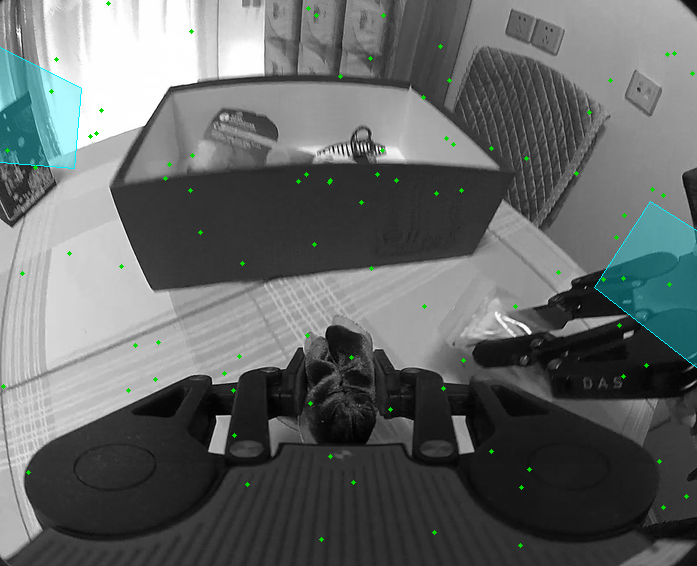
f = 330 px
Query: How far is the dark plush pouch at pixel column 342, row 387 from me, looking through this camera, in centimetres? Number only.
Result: 11.6
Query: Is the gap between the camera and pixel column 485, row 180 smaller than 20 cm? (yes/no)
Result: no
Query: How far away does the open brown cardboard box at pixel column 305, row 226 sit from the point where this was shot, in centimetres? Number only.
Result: 24.7
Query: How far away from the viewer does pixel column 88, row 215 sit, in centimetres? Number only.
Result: 30.7
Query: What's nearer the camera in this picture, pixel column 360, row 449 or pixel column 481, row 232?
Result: pixel column 360, row 449
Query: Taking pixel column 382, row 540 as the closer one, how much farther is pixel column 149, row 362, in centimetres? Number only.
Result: 18.0
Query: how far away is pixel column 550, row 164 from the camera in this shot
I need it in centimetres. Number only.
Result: 64.4
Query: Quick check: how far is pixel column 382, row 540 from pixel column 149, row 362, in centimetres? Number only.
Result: 24.1
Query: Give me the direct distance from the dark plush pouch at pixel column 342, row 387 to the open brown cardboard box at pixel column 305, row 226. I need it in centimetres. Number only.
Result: 15.6
